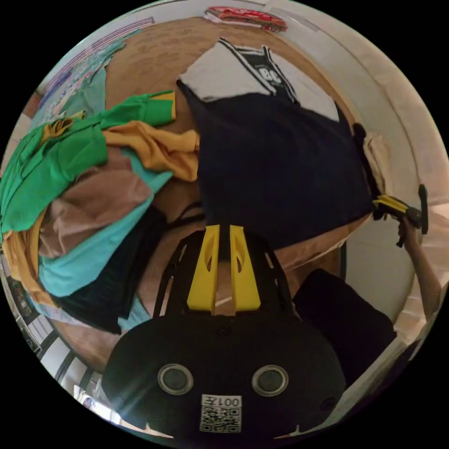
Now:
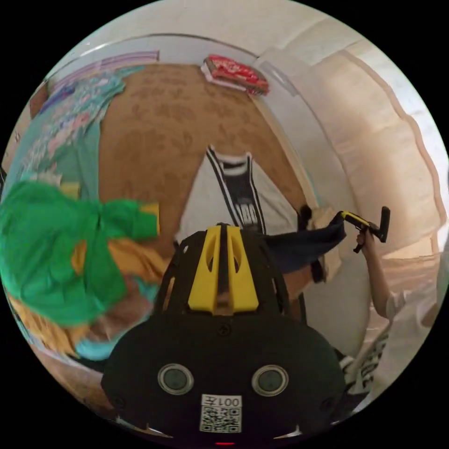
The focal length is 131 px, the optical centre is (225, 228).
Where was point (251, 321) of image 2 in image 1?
on the gripper
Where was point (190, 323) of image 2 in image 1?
on the gripper
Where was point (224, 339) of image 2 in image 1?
on the gripper
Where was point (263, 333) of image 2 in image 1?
on the gripper
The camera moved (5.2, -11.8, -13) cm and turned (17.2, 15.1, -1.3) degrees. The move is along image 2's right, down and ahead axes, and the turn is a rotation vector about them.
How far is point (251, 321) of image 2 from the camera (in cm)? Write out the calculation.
In image 1: it moves with the camera, so can't triangulate
Depth by eye ~ 5.0 cm
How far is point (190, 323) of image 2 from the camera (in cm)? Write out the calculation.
In image 1: it moves with the camera, so can't triangulate
Depth by eye ~ 4.8 cm
